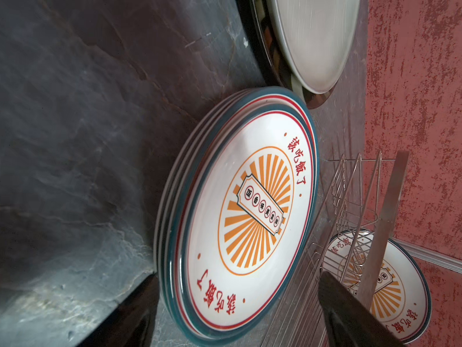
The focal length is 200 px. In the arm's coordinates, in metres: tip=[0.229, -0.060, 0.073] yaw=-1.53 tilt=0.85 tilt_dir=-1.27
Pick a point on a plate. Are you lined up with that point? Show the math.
Plate: at (401, 300)
Where the gripper would land if it went straight down: (193, 252)
Error right in the picture ~ 0.345 m
Error up in the picture ~ -0.227 m
Picture right, in the arm's axes = (cos(yaw), sin(yaw)) = (cos(-1.53), sin(-1.53)) = (0.041, -0.999)
Picture up, in the arm's axes = (-sin(yaw), cos(yaw)) = (0.999, 0.041)
Move = error right * picture right + error up * picture up = 0.345 * (0.041, -0.999) + (-0.227) * (0.999, 0.041) = (-0.213, -0.354) m
Target = tip + move = (0.229, -0.060) + (-0.213, -0.354) = (0.016, -0.414) m
Distance to move = sqrt((-0.213)**2 + (-0.354)**2) = 0.413 m
Lined up (within 0.02 m)? 0.413 >= 0.02, so no
